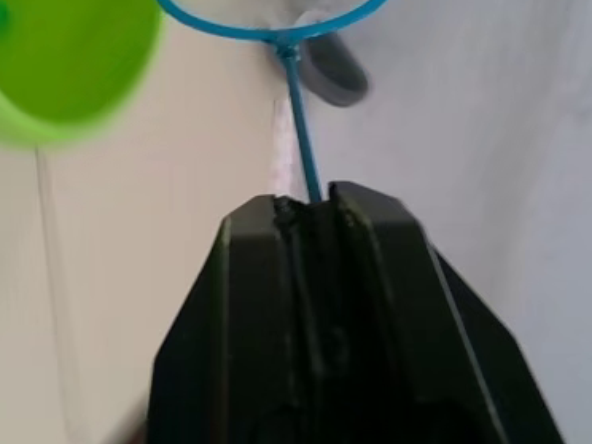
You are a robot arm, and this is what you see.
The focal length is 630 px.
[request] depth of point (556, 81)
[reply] That's 59.1 centimetres.
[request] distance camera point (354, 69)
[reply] Close to 57.4 centimetres.
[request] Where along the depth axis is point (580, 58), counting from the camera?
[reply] It's about 57.3 centimetres away.
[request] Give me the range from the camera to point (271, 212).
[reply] I'd say 8.0 centimetres.
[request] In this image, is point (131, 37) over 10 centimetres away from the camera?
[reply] Yep
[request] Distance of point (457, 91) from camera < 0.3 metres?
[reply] Nope
